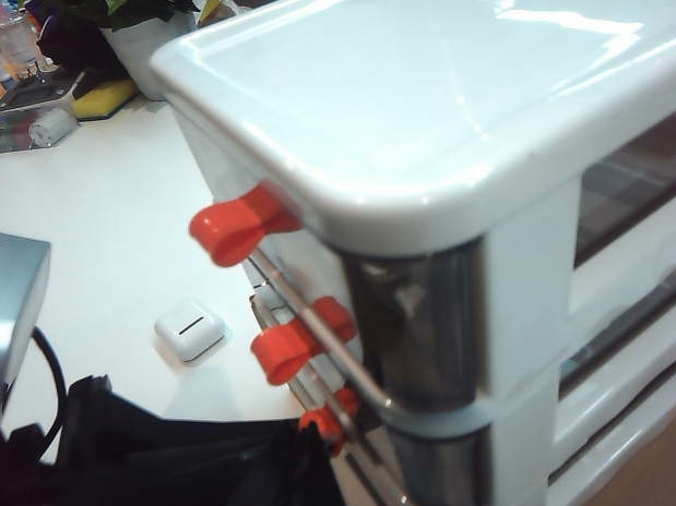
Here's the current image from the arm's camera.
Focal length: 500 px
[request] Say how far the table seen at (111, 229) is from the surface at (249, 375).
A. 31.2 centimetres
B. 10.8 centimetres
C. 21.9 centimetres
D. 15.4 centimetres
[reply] A
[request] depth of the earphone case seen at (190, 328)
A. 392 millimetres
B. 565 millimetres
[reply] A
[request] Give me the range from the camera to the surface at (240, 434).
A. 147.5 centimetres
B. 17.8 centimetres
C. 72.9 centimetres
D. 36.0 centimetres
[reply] B
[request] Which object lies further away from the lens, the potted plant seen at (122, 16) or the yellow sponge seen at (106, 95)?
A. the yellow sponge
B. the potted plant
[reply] A
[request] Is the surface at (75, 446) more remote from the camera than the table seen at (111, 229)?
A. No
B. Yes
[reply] A
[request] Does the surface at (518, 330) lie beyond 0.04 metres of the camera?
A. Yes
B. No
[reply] A
